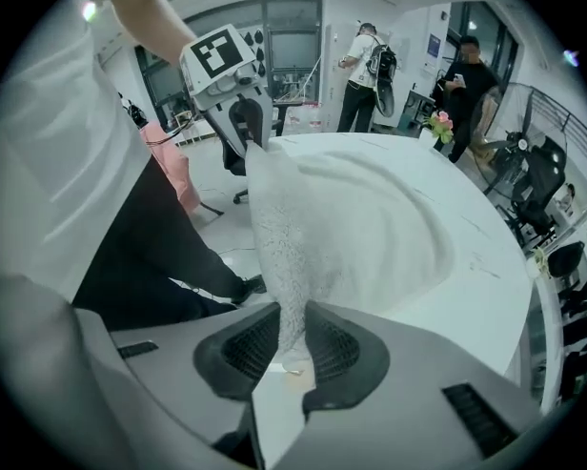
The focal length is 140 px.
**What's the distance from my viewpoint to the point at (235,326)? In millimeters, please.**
The camera is separated from the point at (235,326) by 68 mm.

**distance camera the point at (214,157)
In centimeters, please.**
The point at (214,157) is at a depth of 183.5 cm.

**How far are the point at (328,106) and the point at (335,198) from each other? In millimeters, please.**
The 3D distance between the point at (328,106) and the point at (335,198) comes to 2580 mm.

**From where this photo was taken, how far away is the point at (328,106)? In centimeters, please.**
The point at (328,106) appears at a camera distance of 178.8 cm.

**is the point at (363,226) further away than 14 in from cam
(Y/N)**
N

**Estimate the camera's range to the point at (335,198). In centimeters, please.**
The depth of the point at (335,198) is 21.4 cm.

